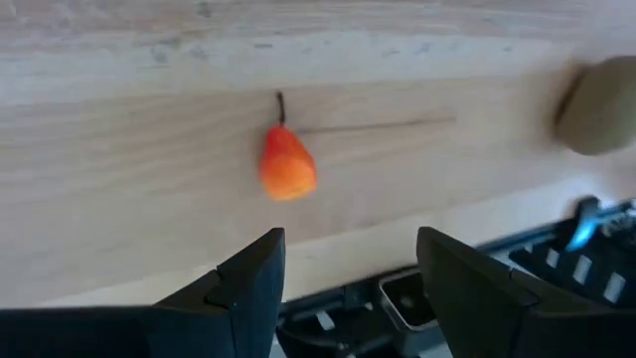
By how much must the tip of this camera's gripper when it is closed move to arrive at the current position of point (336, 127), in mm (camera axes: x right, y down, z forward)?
(-1, -50, 75)

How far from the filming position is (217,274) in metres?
0.071

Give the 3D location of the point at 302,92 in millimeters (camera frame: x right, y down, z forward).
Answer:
(-10, -47, 169)

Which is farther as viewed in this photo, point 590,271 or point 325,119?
point 590,271

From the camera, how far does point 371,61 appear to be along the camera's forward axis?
178 millimetres

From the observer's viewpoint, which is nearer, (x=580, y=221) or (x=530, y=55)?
(x=530, y=55)

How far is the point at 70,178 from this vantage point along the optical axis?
0.142 metres

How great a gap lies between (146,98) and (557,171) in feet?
1.082

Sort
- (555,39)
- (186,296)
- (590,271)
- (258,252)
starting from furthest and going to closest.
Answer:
(590,271) > (555,39) > (258,252) > (186,296)

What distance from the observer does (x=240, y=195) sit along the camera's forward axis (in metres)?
0.177

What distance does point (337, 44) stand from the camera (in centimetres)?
16.7

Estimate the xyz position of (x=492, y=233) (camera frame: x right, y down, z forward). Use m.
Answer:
(0.153, 0.045, 0.285)

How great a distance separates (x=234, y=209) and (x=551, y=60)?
0.807ft

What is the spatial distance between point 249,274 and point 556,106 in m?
0.286

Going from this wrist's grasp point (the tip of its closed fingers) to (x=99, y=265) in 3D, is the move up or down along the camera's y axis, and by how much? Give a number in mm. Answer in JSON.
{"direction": "down", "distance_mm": 23}

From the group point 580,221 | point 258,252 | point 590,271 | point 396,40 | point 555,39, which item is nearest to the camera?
point 258,252

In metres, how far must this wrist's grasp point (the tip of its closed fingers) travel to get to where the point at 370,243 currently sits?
0.126

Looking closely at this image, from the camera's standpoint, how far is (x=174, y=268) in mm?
178

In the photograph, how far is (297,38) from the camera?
0.517 ft

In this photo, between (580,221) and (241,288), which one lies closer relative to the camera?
(241,288)

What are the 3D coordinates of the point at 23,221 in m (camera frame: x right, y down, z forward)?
(-0.132, 0.017, 0.141)

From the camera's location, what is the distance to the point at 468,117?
222 mm

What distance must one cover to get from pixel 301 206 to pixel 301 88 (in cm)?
6.9

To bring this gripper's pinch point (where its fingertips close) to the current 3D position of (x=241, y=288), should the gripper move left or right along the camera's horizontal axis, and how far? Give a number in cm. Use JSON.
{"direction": "left", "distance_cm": 2.6}

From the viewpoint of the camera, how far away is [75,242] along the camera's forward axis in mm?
152

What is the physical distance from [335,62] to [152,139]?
9.9cm

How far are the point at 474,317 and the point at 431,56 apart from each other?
0.534 ft
